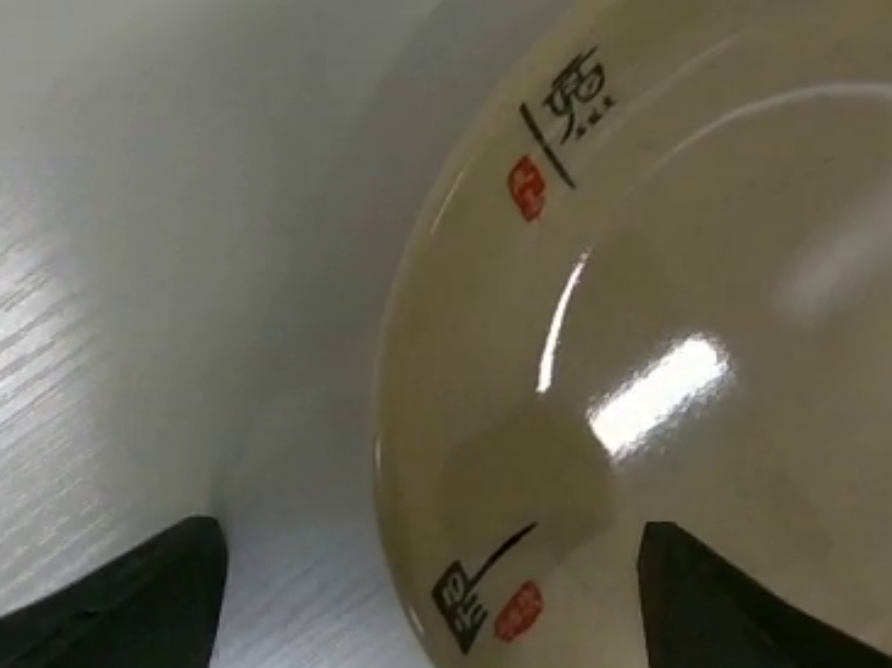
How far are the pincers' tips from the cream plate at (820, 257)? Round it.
The fingertips are 3 in from the cream plate at (820, 257).
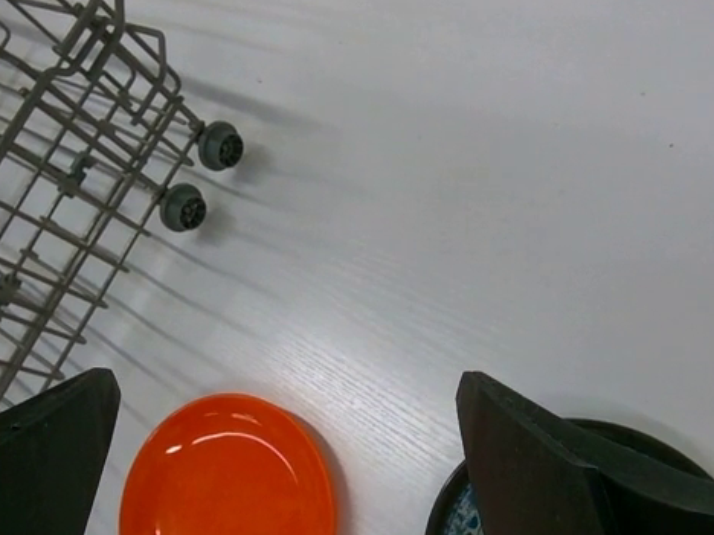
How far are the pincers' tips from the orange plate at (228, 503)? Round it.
The fingertips are 10 in from the orange plate at (228, 503).
